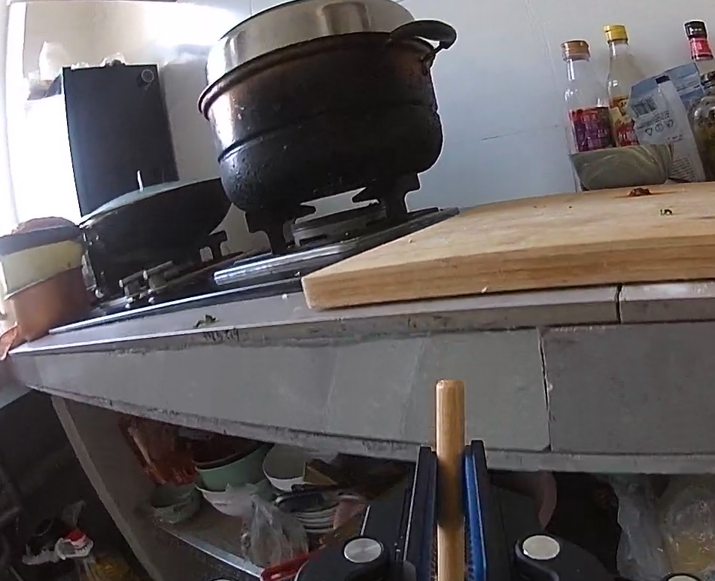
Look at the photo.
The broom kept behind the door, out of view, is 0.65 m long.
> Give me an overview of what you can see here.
This is a kitchen with a tiled grey counter, where a large blackened pot and a dark lidded pan sit on a gas stove. A wooden board lies to the right, with bottles and a packet behind it. Bowls, plates and plastic bags are stored on the shelf below.
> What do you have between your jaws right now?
I'm holding a thin, light-brown wooden stick upright between my jaws.
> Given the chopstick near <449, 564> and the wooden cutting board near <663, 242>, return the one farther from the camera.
wooden cutting board
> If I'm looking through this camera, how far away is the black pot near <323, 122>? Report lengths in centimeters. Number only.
43.7
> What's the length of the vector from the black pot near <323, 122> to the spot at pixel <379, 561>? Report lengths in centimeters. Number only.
42.6
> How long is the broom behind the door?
0.65 m
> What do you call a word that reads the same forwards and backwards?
A word that reads the same in both directions is called a palindrome.
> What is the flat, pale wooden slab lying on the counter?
A cutting board
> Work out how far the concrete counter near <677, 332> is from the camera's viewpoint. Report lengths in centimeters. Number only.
13.8
